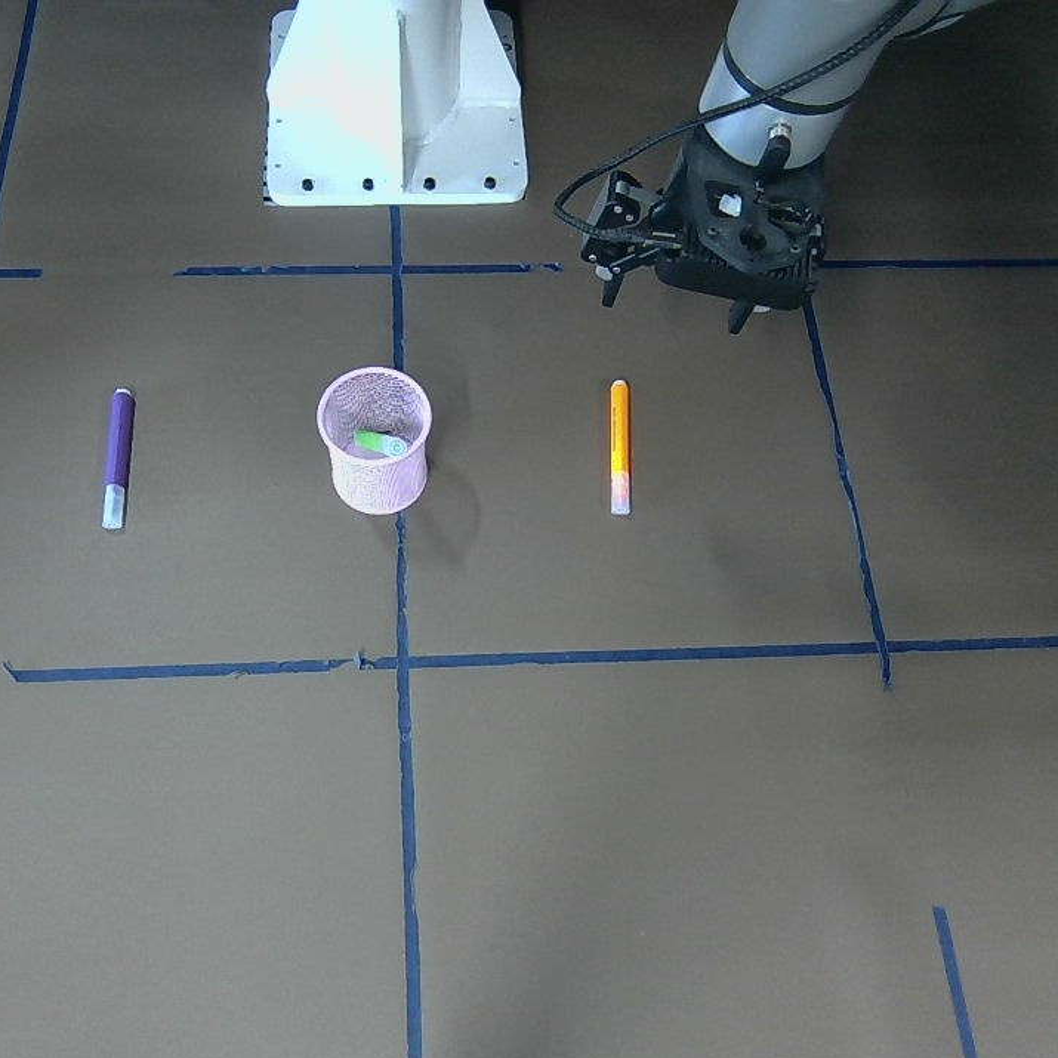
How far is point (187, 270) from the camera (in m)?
0.979
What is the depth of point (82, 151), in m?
1.036
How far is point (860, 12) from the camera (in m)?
0.466
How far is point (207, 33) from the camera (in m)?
1.117
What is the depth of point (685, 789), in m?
0.804
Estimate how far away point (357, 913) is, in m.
0.755
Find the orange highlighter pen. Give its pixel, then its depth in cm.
(620, 392), 94.1 cm
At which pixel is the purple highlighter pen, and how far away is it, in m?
(120, 428), 0.901 m
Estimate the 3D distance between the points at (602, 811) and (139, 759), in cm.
36.1
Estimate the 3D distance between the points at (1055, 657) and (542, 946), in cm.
49.4
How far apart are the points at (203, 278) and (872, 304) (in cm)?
65.4
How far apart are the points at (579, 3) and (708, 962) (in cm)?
100.2
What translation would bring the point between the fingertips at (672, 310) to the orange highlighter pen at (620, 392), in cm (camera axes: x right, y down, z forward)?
-0.5, 2.7, 21.9
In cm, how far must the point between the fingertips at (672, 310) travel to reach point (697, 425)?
23.2
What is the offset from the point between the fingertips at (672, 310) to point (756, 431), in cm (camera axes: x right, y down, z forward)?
12.0, 6.2, 21.8
